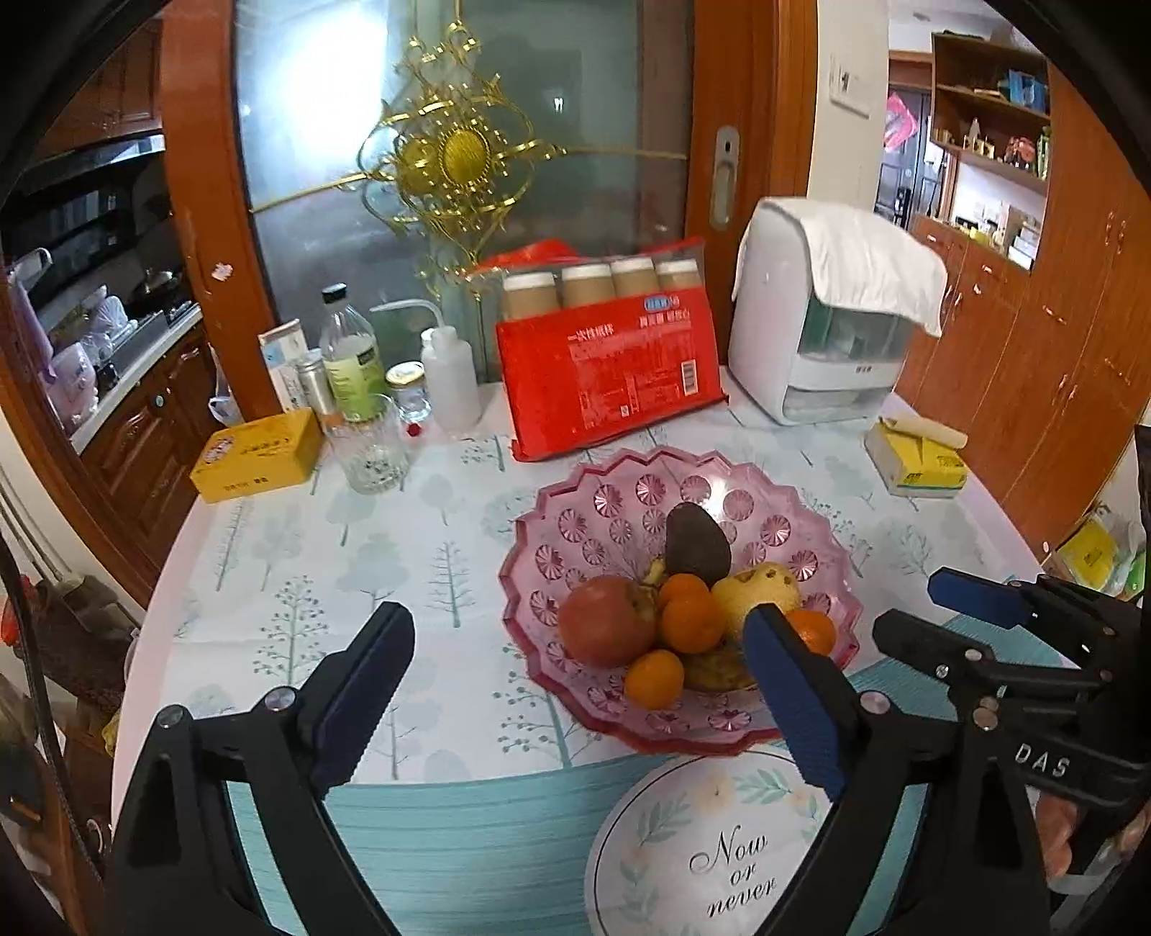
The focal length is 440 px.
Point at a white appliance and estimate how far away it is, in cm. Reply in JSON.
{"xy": [833, 294], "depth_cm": 38.1}
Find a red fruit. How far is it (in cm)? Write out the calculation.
Position in the image: (609, 615)
Opposite edges: (558, 622), (656, 622)
Span in the image = 656 − 558 = 98 px
Physical span ≈ 6.5 cm
Distance = focal length × physical span ÷ span in the image = 440 × 6.5 ÷ 98 = 29.2 cm
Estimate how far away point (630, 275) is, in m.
0.46
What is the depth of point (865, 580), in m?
0.37
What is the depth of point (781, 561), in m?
0.35
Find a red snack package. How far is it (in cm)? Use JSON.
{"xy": [589, 375], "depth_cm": 45.8}
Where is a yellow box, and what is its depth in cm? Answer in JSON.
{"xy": [270, 453], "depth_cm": 44.8}
